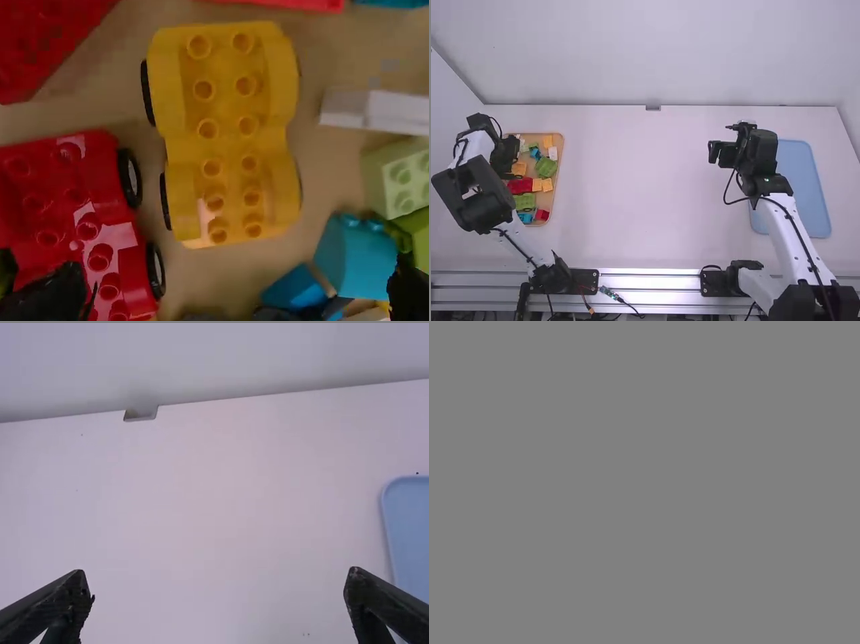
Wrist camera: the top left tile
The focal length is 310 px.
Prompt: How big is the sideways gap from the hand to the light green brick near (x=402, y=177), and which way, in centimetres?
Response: right by 8.4

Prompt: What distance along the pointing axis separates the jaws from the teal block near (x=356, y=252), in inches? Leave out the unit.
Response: 2.2

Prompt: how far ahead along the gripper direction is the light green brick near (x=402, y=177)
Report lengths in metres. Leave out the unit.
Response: 0.067

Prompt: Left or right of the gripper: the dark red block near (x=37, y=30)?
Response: left

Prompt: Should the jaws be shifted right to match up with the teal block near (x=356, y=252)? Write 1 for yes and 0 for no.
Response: 1

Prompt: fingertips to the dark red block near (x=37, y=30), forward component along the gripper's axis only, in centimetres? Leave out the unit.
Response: 5.0

